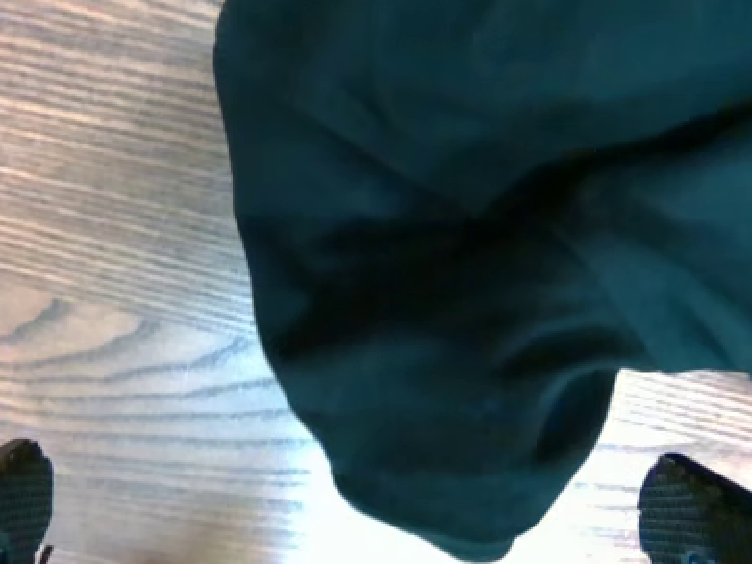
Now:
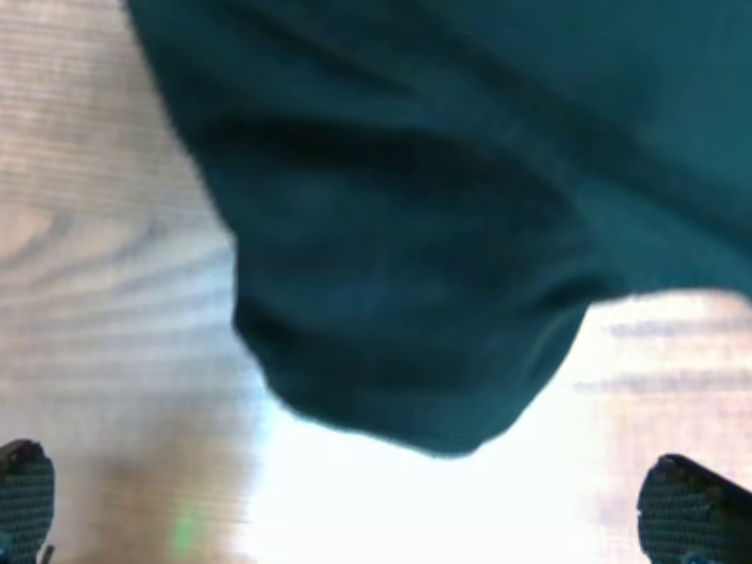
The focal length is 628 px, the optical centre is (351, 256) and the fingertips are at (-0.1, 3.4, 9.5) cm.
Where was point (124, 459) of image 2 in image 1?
[165, 552]
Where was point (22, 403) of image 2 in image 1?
[75, 486]
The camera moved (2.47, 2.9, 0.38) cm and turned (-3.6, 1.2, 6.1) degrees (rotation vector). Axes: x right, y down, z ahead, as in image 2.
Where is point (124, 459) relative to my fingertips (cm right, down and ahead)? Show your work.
Same point in image 1: (165, 552)
Lens distortion: small
Corrected for the turn = (165, 552) rotated by (3.6, -1.2, -6.1) degrees = (186, 525)
Shift in y = 525 − 459 = 66 px
Pixels from centre = 525 − 256 = 269 px
Depth = (focal length × move down − pixels from centre × move ahead) ÷ shift = (628 × 2.9 − 269 × 0.38) ÷ 66 = (1821.2 − 102.22) ÷ 66 = 1718.98 ÷ 66 = 26.0 cm
Right of the camera = (x − centre x) × depth ÷ focal length = (124 − 351) × 26.0 ÷ 628 = -9.4 cm
Down from the camera = (y − centre y) × depth ÷ focal length = (459 − 256) × 26.0 ÷ 628 = 8.4 cm
From the fingertips = (right, down, depth) − fingertips = (-9.4, 8.4, 26.0) − (-0.1, 3.4, 9.5) = (-9.3, 5.0, 16.5) cm
Is that point where the fingertips would close? no
